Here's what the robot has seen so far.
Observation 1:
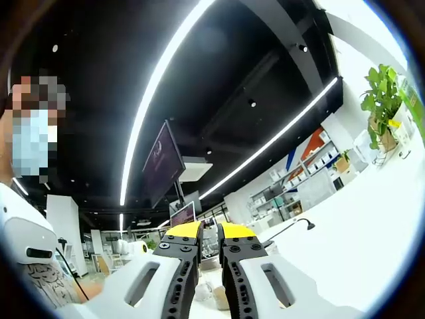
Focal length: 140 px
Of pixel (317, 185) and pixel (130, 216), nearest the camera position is pixel (317, 185).
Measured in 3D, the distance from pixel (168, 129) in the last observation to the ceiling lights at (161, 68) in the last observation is 1.0 m.
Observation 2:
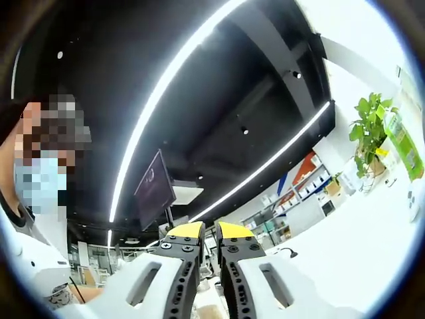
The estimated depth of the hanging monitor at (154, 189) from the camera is 0.8 m.
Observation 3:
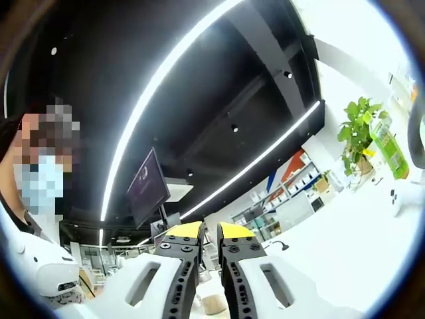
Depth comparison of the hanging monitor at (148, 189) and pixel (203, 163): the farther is pixel (203, 163).
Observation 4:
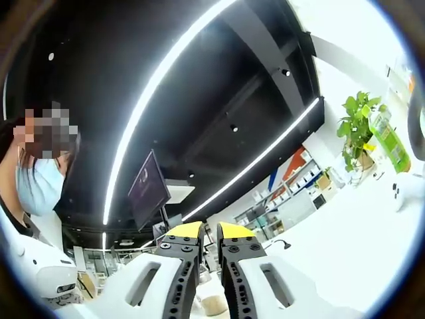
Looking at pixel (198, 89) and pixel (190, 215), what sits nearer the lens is pixel (198, 89).
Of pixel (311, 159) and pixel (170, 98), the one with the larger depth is pixel (311, 159).
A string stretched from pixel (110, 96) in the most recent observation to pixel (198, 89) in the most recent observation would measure 1.4 m.
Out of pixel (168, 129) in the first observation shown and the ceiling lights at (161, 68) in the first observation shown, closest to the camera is pixel (168, 129) in the first observation shown.
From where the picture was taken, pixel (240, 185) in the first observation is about 6.0 m away.
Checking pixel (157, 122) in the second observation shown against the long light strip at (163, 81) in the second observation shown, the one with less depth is the long light strip at (163, 81) in the second observation shown.
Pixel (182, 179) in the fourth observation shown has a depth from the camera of 3.7 m.
